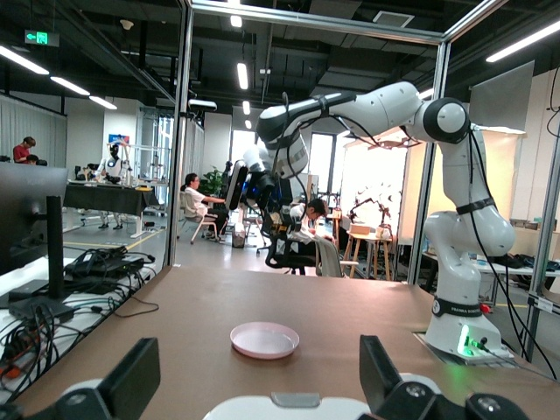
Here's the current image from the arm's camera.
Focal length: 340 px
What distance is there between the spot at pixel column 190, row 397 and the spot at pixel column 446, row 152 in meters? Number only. 0.847
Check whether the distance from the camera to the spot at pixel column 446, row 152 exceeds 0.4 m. yes
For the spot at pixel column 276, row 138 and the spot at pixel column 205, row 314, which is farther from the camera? spot at pixel column 205, row 314
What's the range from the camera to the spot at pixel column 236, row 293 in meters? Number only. 1.296
